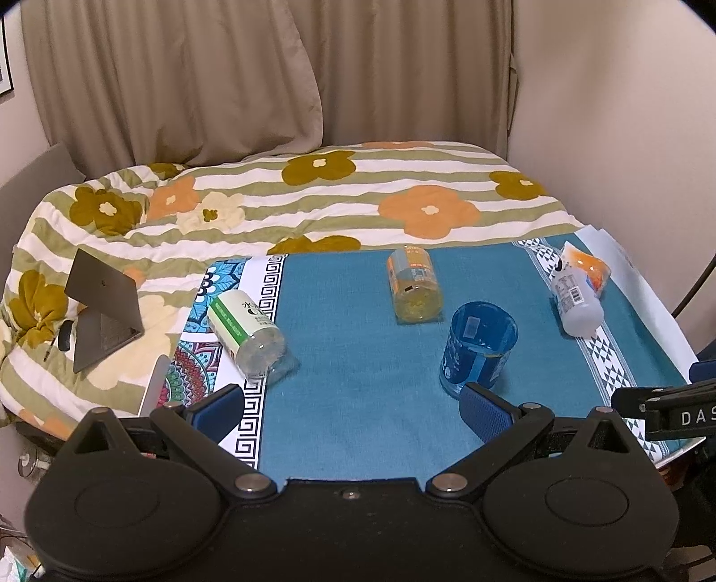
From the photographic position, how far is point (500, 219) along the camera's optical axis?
85.5cm

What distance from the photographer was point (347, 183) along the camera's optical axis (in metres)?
1.020

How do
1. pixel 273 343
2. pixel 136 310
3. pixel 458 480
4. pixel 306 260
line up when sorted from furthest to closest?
pixel 136 310, pixel 306 260, pixel 273 343, pixel 458 480

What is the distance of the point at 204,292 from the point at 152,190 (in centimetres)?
104.6

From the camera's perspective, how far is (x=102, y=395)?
0.564 metres

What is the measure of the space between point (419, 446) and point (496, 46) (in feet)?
5.176

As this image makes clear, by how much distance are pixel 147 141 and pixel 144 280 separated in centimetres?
87.3

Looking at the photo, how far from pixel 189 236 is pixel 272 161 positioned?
47.9cm

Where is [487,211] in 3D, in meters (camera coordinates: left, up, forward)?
(-0.397, 0.289, 0.888)

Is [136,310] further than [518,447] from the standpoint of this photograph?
Yes

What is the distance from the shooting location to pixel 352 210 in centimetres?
92.0

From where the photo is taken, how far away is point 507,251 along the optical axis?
1.606ft

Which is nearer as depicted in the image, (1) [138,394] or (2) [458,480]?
(2) [458,480]

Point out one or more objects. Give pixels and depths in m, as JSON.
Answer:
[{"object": "flowered quilt", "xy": [358, 197], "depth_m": 0.962}, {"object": "grey laptop", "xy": [103, 309], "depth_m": 0.586}]

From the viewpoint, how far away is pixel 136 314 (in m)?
0.683

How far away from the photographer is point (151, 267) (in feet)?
2.761

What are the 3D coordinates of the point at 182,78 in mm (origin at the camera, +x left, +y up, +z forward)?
(730, 1000, 1044)

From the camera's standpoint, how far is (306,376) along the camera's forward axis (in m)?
0.360
